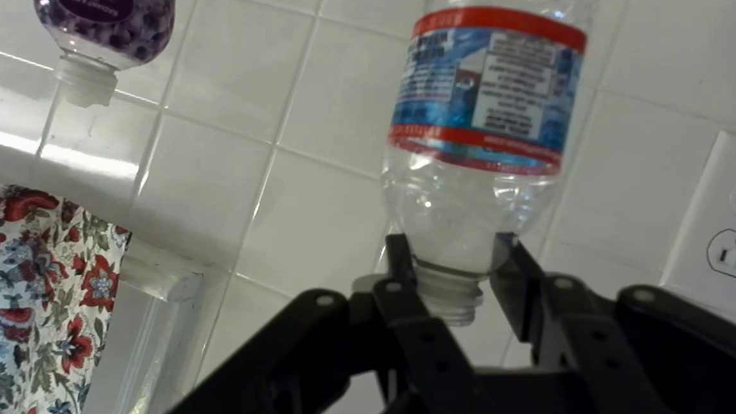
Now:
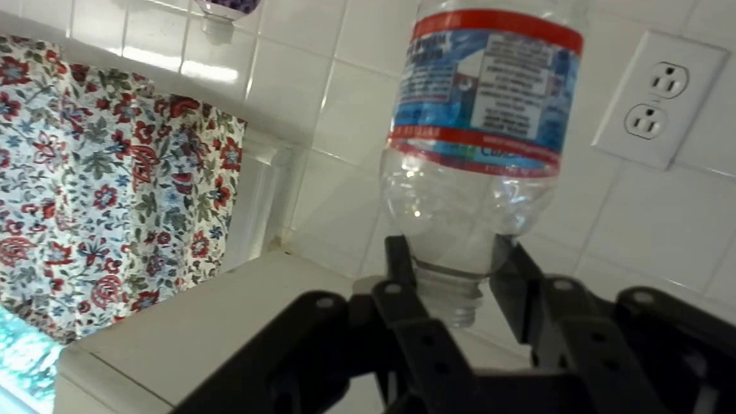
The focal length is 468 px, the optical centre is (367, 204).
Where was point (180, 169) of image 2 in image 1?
[13, 302]
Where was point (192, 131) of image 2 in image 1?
[41, 244]
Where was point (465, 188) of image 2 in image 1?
moved
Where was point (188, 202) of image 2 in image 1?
[20, 356]
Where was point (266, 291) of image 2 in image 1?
out of view
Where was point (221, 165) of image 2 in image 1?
[81, 300]
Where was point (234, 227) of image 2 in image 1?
[94, 403]
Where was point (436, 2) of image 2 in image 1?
moved
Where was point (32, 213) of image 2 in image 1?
out of view
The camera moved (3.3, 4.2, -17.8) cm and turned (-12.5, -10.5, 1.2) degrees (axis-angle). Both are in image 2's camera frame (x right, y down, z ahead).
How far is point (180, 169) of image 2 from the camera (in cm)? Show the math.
Same point in image 1: (13, 302)
Lens distortion: small
Without the rotation = (13, 302) rotated by (12.5, 10.5, -1.2) degrees = (139, 199)
Disparity in x = 139 - 180 = -41 px
Pixels from centre = 139 - 367 = -228 px
Depth = (focal length * move right - pixels from centre * move ahead) / disparity = (468 * 3.3 - (-228) * (-17.8)) / (-41) = (1544.4 - 4058.4) / (-41) = -2514 / (-41) = 61.3 cm
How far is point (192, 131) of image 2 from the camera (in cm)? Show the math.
Same point in image 1: (41, 244)
Lens distortion: small
Without the rotation = (41, 244) rotated by (12.5, 10.5, -1.2) degrees = (154, 148)
Disparity in x = 154 - 192 = -38 px
Pixels from centre = 154 - 367 = -213 px
Depth = (focal length * move right - pixels from centre * move ahead) / disparity = (468 * 3.3 - (-213) * (-17.8)) / (-38) = (1544.4 - 3791.4) / (-38) = -2247 / (-38) = 59.1 cm
